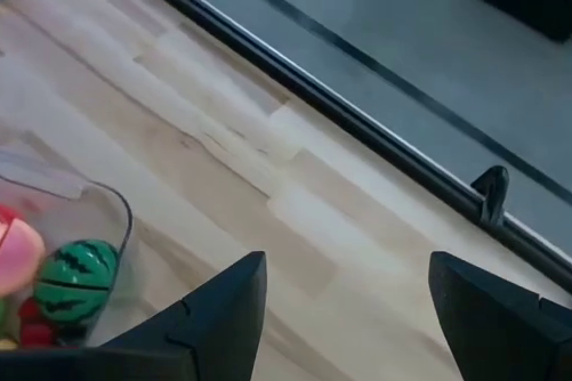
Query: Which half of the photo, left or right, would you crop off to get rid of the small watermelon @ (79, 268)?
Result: Left
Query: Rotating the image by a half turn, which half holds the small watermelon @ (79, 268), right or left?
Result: Right
